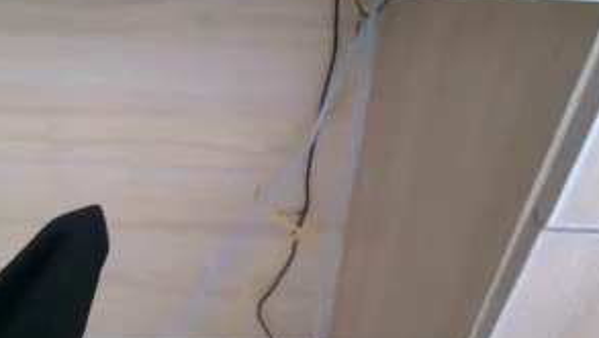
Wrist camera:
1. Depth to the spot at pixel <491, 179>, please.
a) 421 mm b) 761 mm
a) 421 mm
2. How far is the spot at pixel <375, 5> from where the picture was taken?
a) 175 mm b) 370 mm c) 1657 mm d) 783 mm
d) 783 mm
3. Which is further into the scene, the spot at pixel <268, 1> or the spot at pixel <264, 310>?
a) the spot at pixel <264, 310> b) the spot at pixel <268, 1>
a) the spot at pixel <264, 310>
